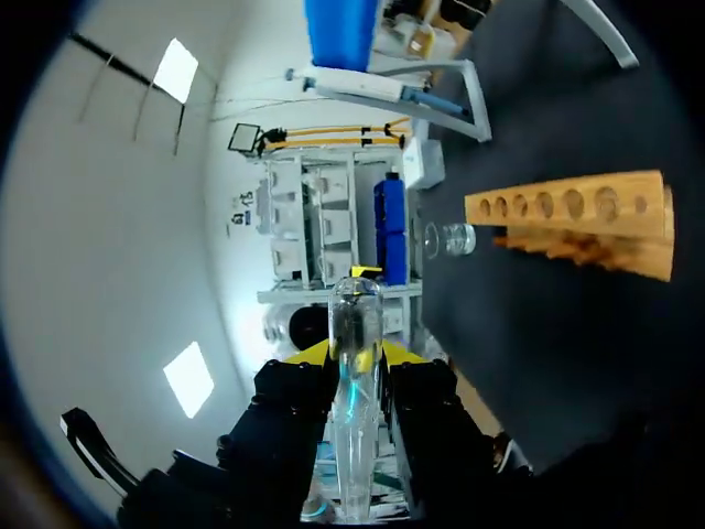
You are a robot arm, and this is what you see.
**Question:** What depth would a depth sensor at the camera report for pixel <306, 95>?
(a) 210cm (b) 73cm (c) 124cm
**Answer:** (a)

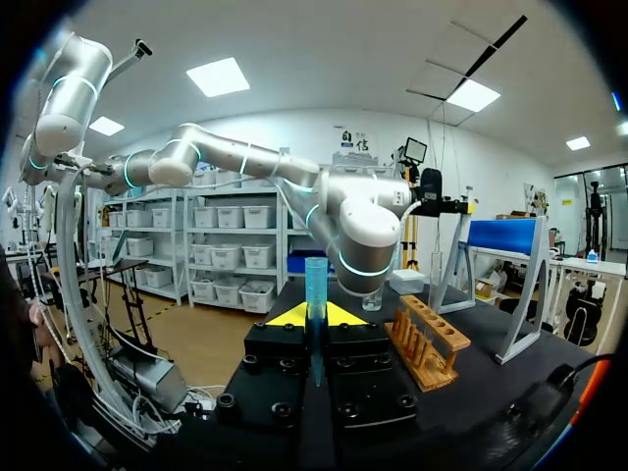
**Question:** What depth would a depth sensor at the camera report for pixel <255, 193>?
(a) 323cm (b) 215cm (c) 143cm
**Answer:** (b)

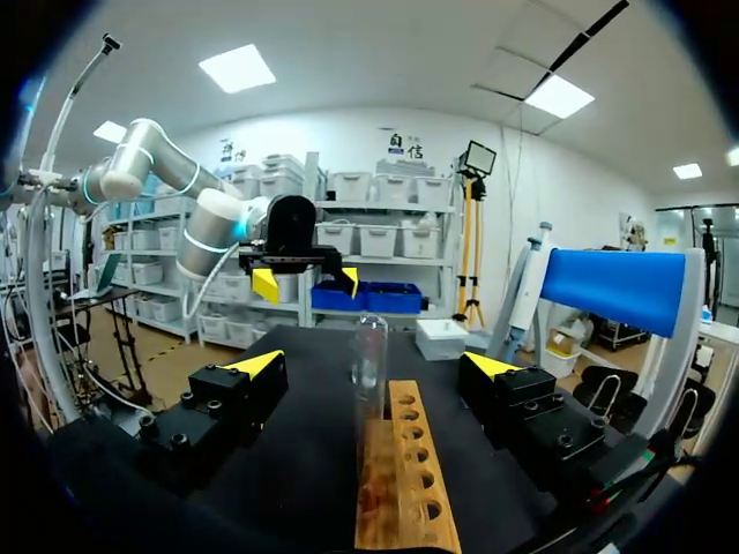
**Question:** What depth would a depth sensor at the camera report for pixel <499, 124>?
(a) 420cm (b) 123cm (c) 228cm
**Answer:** (c)

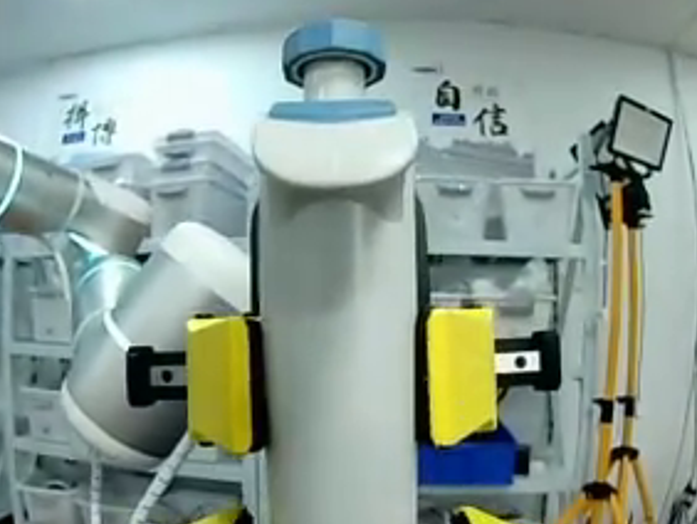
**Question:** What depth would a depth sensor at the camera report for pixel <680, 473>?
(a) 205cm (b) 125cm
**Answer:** (a)

